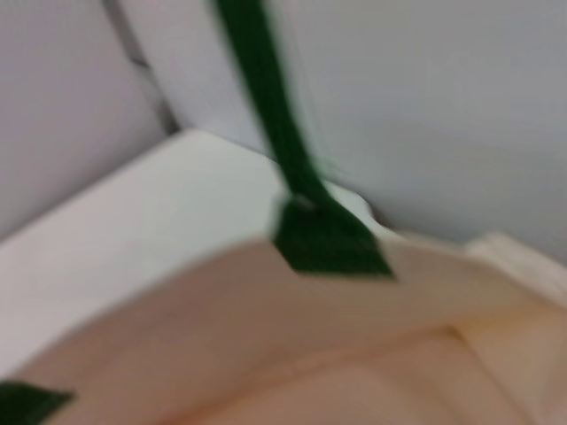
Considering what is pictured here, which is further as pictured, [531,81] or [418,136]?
[418,136]

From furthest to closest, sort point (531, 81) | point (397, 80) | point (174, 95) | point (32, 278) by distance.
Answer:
point (174, 95) > point (32, 278) > point (397, 80) > point (531, 81)

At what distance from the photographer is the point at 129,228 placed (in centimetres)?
64.5

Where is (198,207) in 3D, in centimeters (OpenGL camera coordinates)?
(-10.7, 0.7, -63.3)

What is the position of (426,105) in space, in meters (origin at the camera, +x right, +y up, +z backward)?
(0.100, 0.079, -0.395)

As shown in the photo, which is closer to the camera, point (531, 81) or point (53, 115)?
point (531, 81)

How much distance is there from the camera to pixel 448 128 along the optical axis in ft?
1.284

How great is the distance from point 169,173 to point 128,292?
228 mm

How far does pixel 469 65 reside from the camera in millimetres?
341

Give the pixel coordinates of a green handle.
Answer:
[258, 80]

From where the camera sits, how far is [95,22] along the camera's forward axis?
0.726 m

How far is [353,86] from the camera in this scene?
449mm

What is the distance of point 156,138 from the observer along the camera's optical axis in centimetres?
83.8

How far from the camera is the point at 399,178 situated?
473 millimetres

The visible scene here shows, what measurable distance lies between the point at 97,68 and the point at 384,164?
18.32 inches

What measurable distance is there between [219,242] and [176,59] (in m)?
0.285

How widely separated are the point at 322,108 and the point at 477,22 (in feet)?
0.668

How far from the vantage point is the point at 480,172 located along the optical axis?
1.279ft
